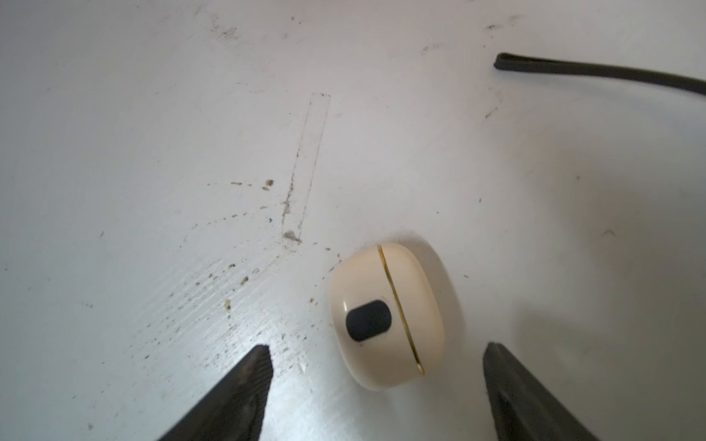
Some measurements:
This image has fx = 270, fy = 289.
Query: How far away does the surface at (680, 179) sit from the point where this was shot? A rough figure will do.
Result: Maybe 12 centimetres.
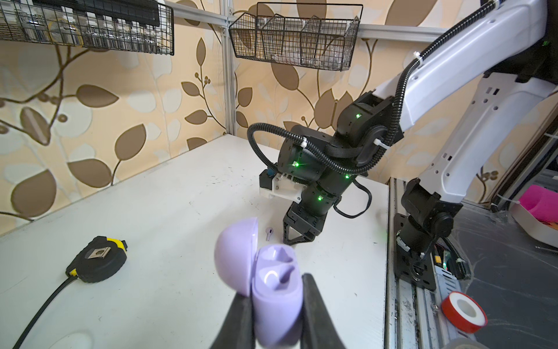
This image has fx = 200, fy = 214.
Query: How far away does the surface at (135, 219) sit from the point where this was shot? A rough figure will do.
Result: Maybe 45 centimetres.
